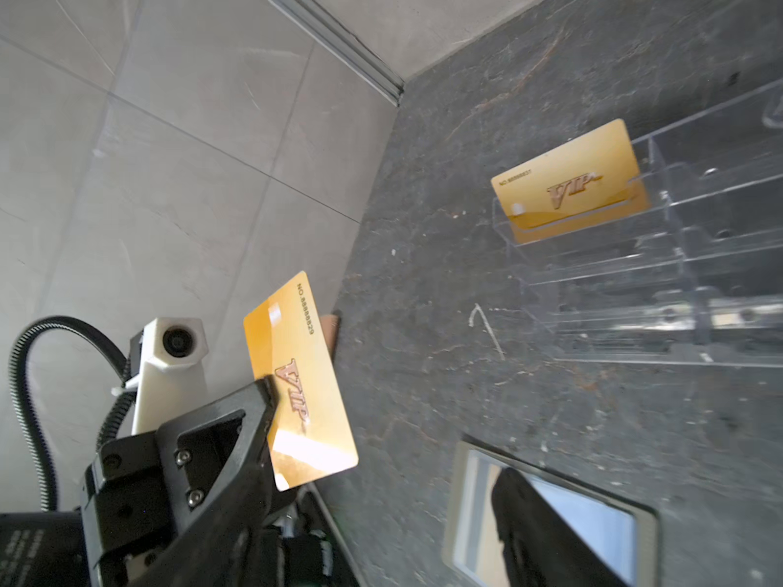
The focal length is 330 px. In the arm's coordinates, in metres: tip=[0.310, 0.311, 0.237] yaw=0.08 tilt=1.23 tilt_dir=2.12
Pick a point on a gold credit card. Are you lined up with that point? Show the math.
Gold credit card: at (310, 441)
Going straight down, the gripper lands at: (653, 496)
Offset right in the image ~ -0.061 m
Offset up in the image ~ 0.017 m
Image right, in the arm's axes = (cos(yaw), sin(yaw)) = (cos(0.08), sin(0.08)) = (0.997, 0.080)
Image up, in the arm's axes = (-sin(yaw), cos(yaw)) = (-0.080, 0.997)
Move = offset right * image right + offset up * image up = -0.061 * (0.997, 0.080) + 0.017 * (-0.080, 0.997) = (-0.062, 0.012) m
Goal = tip + move = (0.310, 0.311) + (-0.062, 0.012) = (0.248, 0.323) m
Distance to move = sqrt((-0.062)**2 + 0.012**2) = 0.063 m
Lined up (within 0.02 m)? 0.063 >= 0.02, so no
